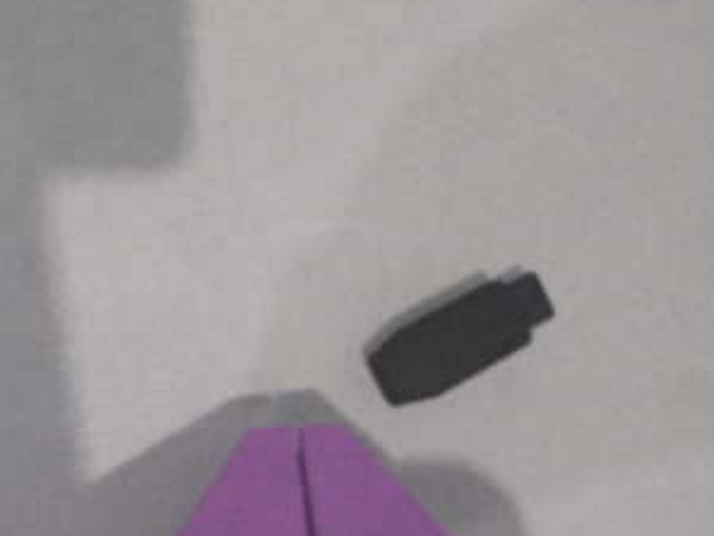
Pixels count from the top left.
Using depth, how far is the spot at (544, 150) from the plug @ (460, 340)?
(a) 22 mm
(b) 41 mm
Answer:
(b)
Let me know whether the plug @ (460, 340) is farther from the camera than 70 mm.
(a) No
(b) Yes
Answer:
(b)
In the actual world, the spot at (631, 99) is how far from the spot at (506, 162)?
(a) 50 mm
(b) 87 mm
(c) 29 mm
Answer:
(c)
